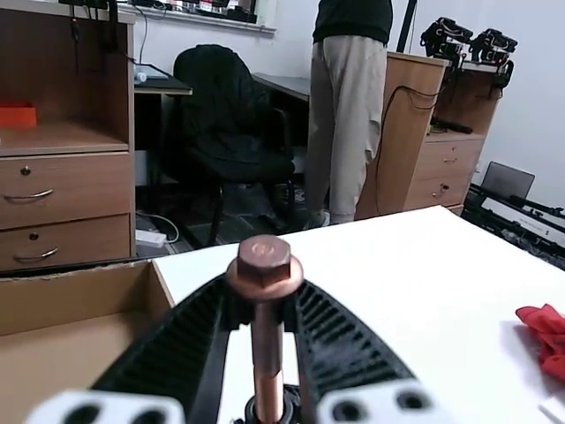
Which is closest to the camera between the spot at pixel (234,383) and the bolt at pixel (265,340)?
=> bolt at pixel (265,340)
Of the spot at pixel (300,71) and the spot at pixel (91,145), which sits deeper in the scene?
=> spot at pixel (300,71)
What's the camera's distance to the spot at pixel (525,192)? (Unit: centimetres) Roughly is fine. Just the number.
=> 232
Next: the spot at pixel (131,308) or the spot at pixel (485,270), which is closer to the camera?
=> spot at pixel (131,308)
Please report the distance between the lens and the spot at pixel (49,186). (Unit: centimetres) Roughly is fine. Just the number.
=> 100
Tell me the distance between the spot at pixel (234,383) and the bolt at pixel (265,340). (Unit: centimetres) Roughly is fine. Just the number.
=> 21
